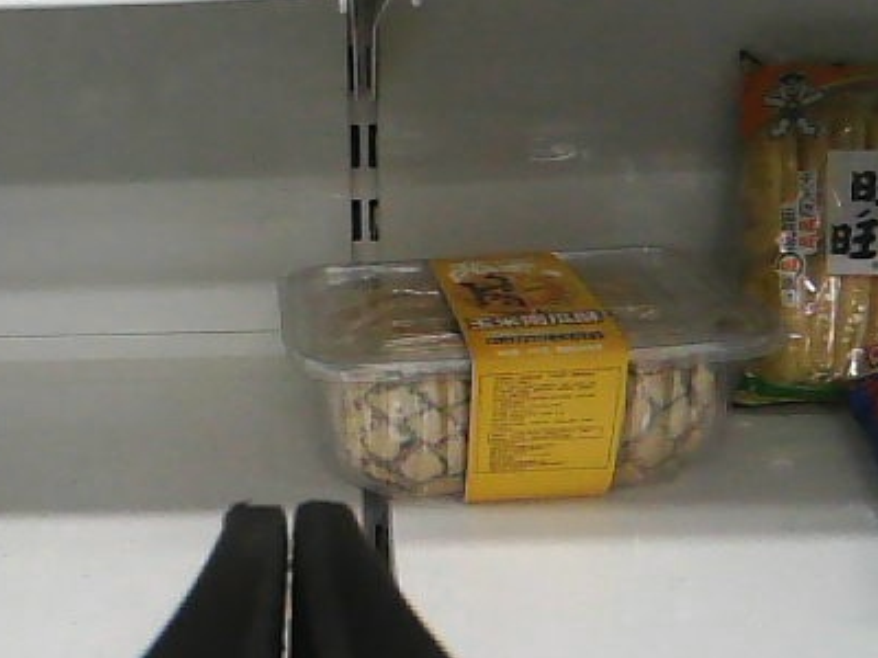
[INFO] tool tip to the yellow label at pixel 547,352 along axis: 0.36 m
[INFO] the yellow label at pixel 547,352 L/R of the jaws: right
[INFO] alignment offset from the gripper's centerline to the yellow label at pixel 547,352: 0.12 m to the right, 0.13 m down
